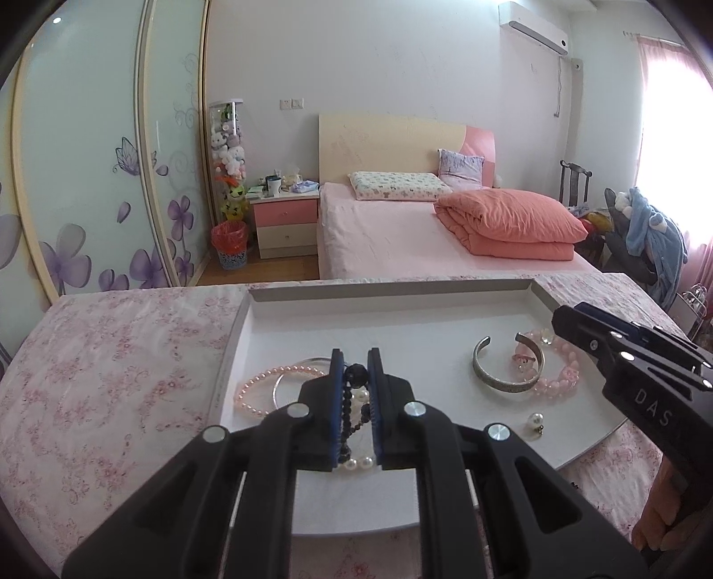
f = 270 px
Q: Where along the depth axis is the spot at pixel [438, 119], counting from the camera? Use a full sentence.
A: The spot at pixel [438, 119] sits 72.0 inches from the camera.
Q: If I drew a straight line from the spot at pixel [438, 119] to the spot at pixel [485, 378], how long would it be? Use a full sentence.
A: The spot at pixel [438, 119] and the spot at pixel [485, 378] sit about 88.9 inches from each other.
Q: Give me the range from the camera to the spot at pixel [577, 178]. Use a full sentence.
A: From where the picture was taken, the spot at pixel [577, 178] is about 68.9 inches away.
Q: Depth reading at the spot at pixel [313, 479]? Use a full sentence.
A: The spot at pixel [313, 479] is at a depth of 5.4 inches.
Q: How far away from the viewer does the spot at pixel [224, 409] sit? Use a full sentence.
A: Measured from the camera, the spot at pixel [224, 409] is 6.2 inches away.
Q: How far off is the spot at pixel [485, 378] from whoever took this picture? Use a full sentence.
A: The z-distance from the camera to the spot at pixel [485, 378] is 7.8 inches.
